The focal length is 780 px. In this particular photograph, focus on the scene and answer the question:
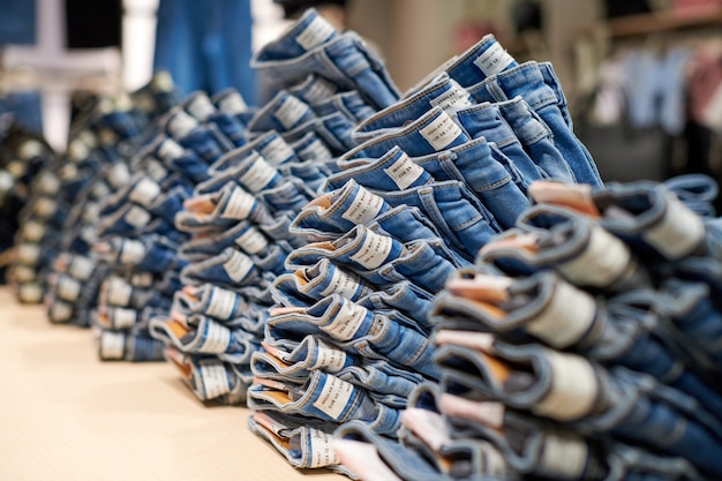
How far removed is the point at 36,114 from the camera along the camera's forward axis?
9.23ft

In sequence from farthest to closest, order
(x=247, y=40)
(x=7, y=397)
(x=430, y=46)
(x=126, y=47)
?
1. (x=430, y=46)
2. (x=126, y=47)
3. (x=247, y=40)
4. (x=7, y=397)

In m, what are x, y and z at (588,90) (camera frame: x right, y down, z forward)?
(0.99, -0.65, 3.39)

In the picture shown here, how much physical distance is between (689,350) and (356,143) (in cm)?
45

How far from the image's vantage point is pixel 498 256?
0.50 meters

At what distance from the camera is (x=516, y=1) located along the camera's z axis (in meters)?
3.86

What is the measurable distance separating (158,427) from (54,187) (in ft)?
3.01

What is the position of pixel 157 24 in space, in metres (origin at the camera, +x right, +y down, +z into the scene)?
(-0.50, -0.53, 1.91)

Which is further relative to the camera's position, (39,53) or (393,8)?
(393,8)

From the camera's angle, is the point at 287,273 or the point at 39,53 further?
the point at 39,53

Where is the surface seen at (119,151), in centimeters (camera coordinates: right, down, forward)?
(-47, -17, 151)

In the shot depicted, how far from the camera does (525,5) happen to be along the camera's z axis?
3754mm

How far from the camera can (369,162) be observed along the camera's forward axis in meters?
0.74

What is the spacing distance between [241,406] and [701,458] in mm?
571

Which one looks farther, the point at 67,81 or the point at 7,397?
the point at 67,81

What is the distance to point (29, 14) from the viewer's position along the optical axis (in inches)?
131

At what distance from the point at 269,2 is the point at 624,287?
3.70 meters

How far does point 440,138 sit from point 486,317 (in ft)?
0.85

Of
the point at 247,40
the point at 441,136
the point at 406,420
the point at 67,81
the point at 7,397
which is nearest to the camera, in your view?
the point at 406,420

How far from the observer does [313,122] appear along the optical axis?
933mm

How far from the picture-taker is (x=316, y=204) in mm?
750

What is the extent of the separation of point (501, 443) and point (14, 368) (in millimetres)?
837

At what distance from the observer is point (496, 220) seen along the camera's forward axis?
694 mm
